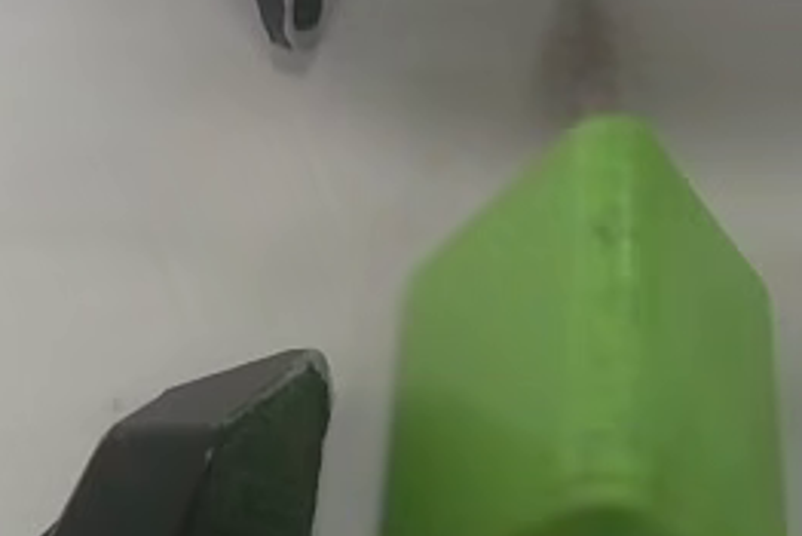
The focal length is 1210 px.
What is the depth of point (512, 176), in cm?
11.4
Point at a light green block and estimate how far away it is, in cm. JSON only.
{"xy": [592, 433], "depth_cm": 7.6}
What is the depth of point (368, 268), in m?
0.11
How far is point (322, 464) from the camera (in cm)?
10.0
